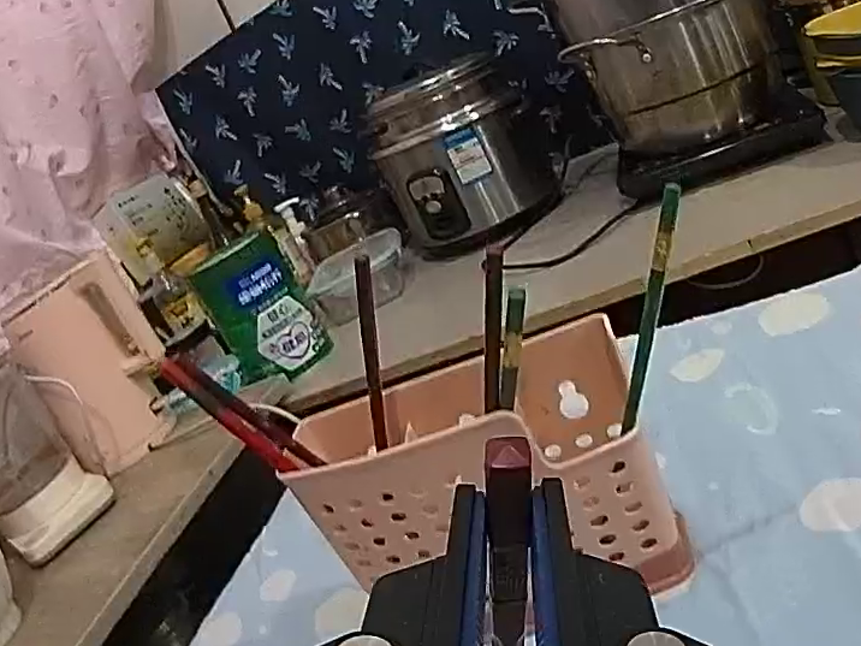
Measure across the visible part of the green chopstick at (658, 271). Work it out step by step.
Physical span ≈ 12.0 cm
Edges: (630, 432), (674, 182)
Span in pixels = √((674 - 630)² + (432 - 182)²) = 254 px
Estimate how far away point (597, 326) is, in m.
0.38
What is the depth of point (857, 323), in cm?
53.4
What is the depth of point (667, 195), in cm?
31.9
